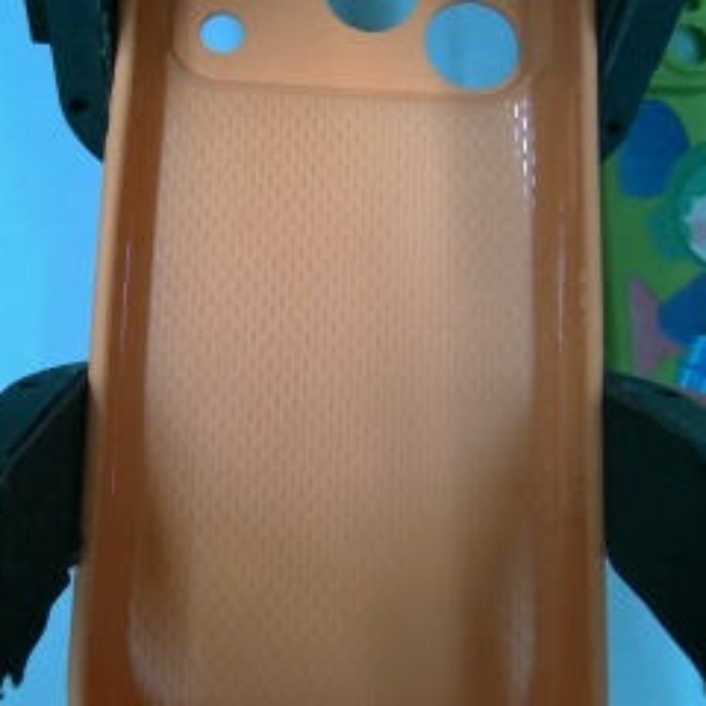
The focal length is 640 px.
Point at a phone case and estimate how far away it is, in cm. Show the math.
Position in the image: (345, 504)
Endpoints: (92, 353), (598, 353)
Span in pixels = 598 - 92 = 506 px
Real span ≈ 6.6 cm
Distance = focal length · real span / span in pixels = 640 · 6.6 / 506 = 8.3 cm
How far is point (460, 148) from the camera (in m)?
0.094
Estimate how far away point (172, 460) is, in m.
0.086
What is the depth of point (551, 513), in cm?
8.5
